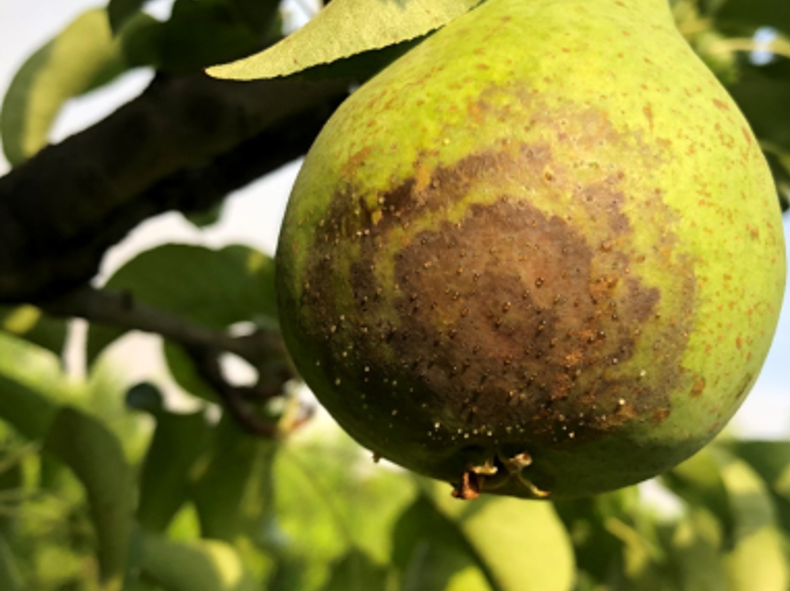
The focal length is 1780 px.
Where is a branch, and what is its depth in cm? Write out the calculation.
Position in the image: (198, 349)
Edge pixels: (73, 291), (283, 390)
Apparent span = sqrt((283 - 73)^2 + (390 - 291)^2) = 232 px
Physical span: about 5.2 cm
Depth = focal length * physical span / apparent span = 1780 * 5.2 / 232 = 39.9 cm
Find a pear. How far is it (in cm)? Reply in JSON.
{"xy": [540, 231], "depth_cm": 24.7}
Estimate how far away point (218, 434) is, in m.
0.455
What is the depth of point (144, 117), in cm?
36.1
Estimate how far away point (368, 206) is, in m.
0.252
